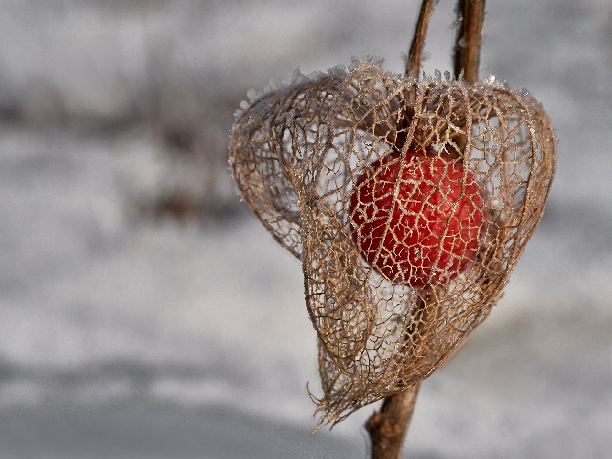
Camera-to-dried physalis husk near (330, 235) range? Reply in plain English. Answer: I'd say 0.084m.
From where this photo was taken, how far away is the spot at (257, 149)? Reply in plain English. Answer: Around 0.099m.
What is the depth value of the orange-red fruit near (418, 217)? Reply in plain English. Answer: Roughly 0.080m.
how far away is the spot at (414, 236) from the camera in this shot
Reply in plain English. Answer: I'd say 0.082m.
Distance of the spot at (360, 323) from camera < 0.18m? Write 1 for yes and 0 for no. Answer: 1
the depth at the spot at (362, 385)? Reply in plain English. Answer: I'd estimate 0.086m.
